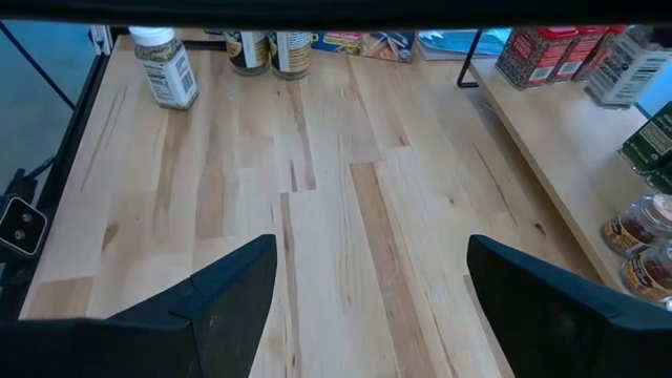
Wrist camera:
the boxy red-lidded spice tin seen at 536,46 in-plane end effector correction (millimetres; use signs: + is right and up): 231, 77
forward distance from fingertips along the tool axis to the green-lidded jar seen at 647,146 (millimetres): 273
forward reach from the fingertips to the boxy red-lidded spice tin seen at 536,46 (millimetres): 364
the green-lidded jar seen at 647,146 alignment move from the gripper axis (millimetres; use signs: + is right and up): 328, -29
